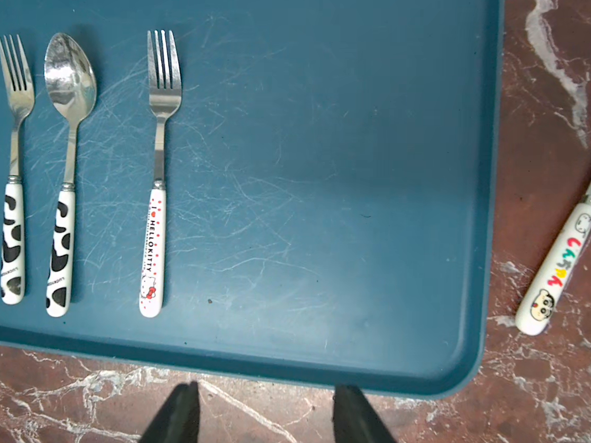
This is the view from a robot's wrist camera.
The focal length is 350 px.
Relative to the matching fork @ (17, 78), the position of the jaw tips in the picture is lower.
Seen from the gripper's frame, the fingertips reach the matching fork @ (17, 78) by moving 0.186 m to the left, 0.047 m up and 0.210 m forward.
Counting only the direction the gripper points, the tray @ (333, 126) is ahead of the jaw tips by 0.170 m.
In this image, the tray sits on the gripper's right.
